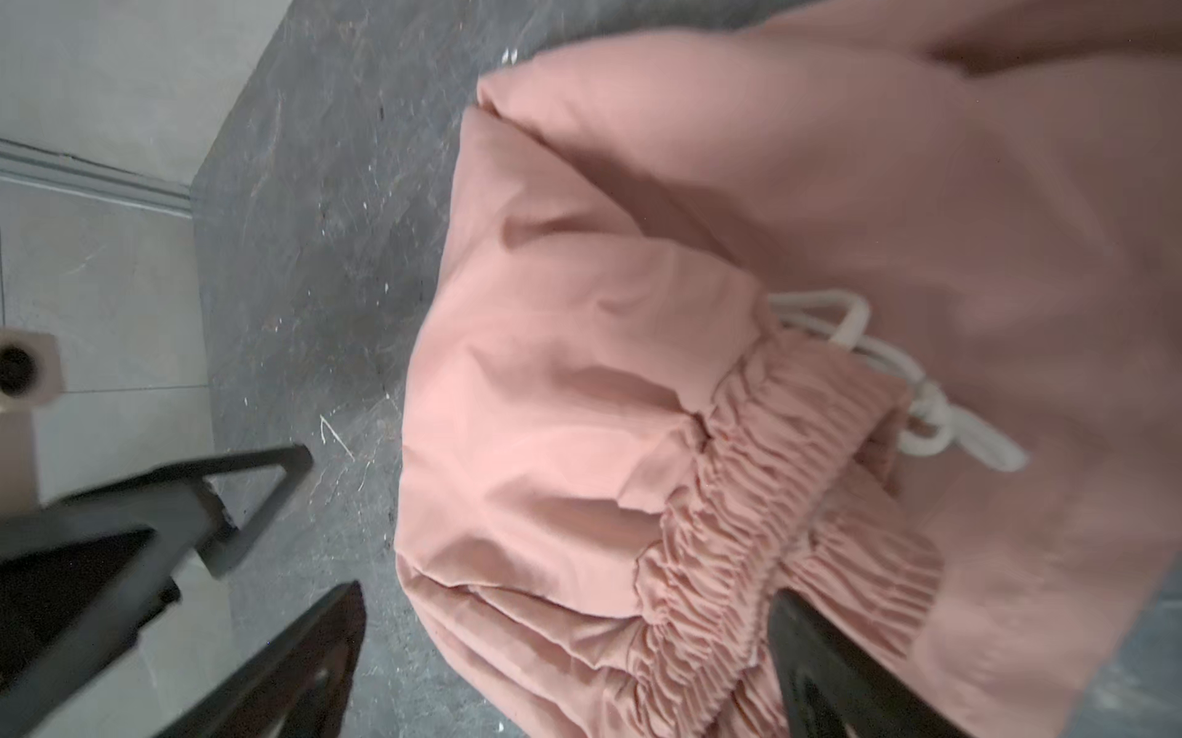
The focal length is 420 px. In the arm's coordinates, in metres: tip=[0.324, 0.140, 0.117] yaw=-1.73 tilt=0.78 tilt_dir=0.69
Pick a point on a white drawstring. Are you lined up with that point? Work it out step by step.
White drawstring: pixel (954, 424)
Spot straight below the gripper: (660, 534)
Error right in the image ≈ 0.078 m
Error up in the image ≈ 0.033 m
Image right, in the arm's axes = (cos(yaw), sin(yaw)) = (cos(-1.73), sin(-1.73)) = (-0.159, -0.987)
Image up, in the arm's axes = (-sin(yaw), cos(yaw)) = (0.987, -0.159)
Move = error right * image right + error up * image up = 0.078 * (-0.159, -0.987) + 0.033 * (0.987, -0.159) = (0.020, -0.082) m
New position = tip + move = (0.324, 0.140) + (0.020, -0.082) = (0.344, 0.058) m
Distance to move = sqrt(0.020^2 + (-0.082)^2) = 0.084 m
Lined up (within 0.02 m)? 0.084 >= 0.02, so no
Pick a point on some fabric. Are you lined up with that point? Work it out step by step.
Fabric: pixel (929, 155)
Spot straight below the gripper: (660, 534)
Error right in the image ≈ 0.073 m
Error up in the image ≈ 0.115 m
Image right, in the arm's axes = (cos(yaw), sin(yaw)) = (cos(-1.73), sin(-1.73)) = (-0.159, -0.987)
Image up, in the arm's axes = (-sin(yaw), cos(yaw)) = (0.987, -0.159)
Move = error right * image right + error up * image up = 0.073 * (-0.159, -0.987) + 0.115 * (0.987, -0.159) = (0.102, -0.090) m
New position = tip + move = (0.324, 0.140) + (0.102, -0.090) = (0.426, 0.050) m
Distance to move = sqrt(0.102^2 + (-0.090)^2) = 0.136 m
Lined up (within 0.02 m)? 0.136 >= 0.02, so no
